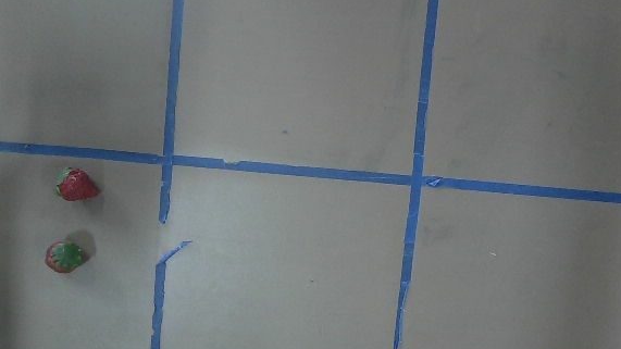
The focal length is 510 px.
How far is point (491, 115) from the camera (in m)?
0.487
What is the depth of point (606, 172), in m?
0.491
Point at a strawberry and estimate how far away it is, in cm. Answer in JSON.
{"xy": [73, 184], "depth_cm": 46.5}
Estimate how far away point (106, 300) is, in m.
0.504
